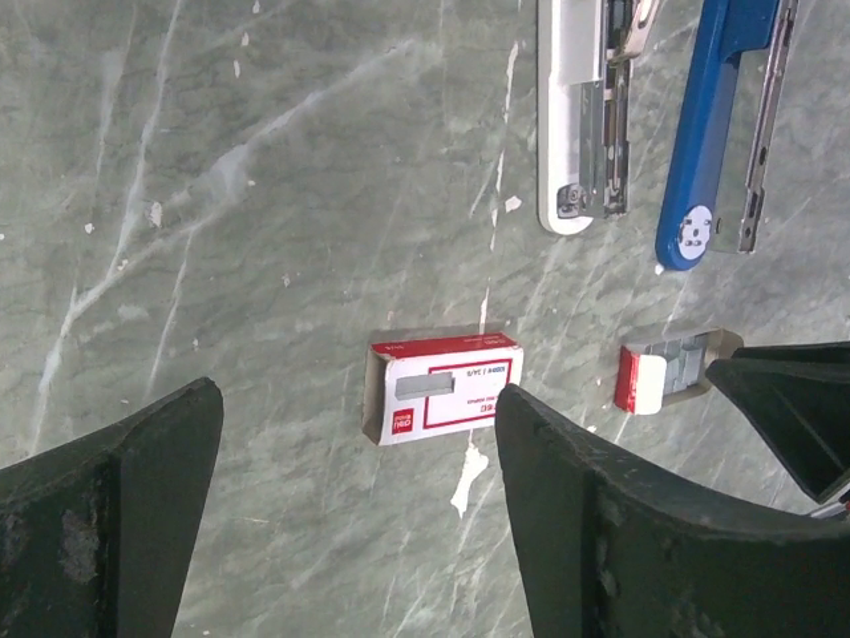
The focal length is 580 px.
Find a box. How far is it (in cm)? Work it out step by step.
Position in the image: (437, 379)
Edges: (438, 337), (446, 433)
Apparent size = √((446 − 438)² + (433 − 337)²) = 96 px
Actual size ≈ 4.0 cm
Distance = focal length × actual size / apparent size = 580 × 4.0 / 96 = 24.2 cm
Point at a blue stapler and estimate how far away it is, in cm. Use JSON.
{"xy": [699, 231], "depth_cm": 30.0}
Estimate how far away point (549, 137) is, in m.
0.237
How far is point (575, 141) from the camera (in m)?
0.236
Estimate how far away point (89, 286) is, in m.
0.176
